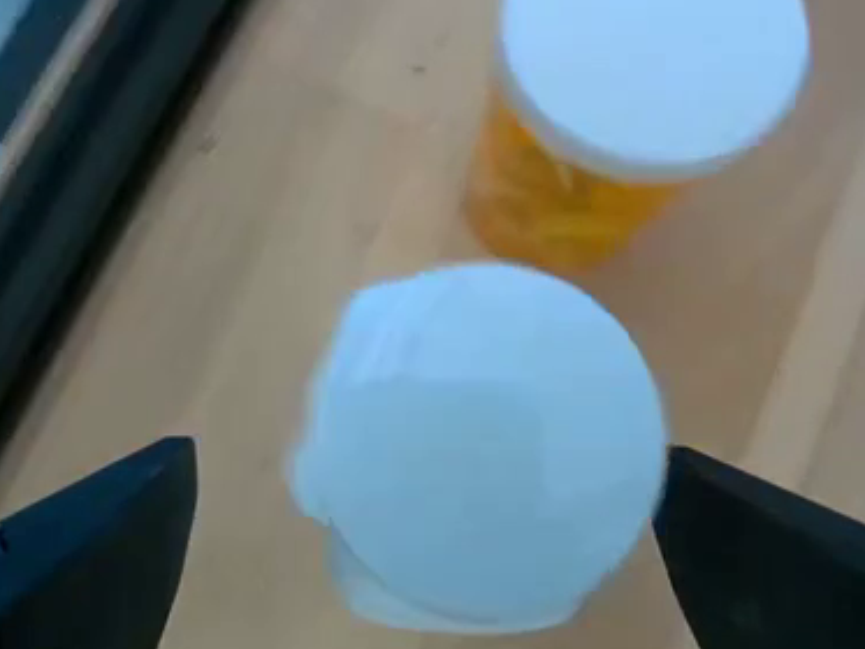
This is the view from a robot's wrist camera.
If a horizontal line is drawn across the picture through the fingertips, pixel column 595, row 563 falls below it.
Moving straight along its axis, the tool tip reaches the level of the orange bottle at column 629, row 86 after 20 millimeters.
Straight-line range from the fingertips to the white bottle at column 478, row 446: 28 millimeters.
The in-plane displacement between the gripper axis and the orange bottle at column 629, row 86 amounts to 30 millimeters to the right and 54 millimeters up.
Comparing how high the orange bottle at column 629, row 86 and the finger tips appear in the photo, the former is higher.
